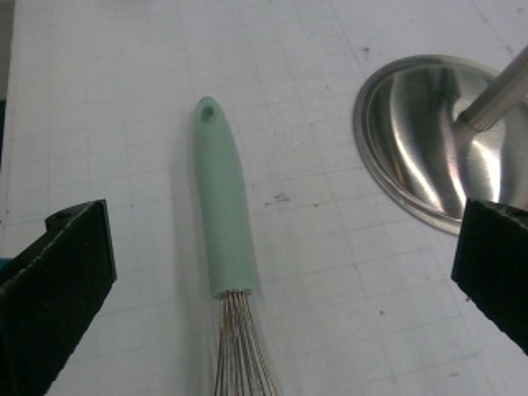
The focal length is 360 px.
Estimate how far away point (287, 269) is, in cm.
19.5
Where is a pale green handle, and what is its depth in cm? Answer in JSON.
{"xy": [216, 157], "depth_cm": 19.7}
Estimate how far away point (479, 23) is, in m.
0.292
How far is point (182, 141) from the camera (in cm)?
22.7
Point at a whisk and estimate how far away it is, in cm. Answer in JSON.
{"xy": [243, 377], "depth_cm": 17.1}
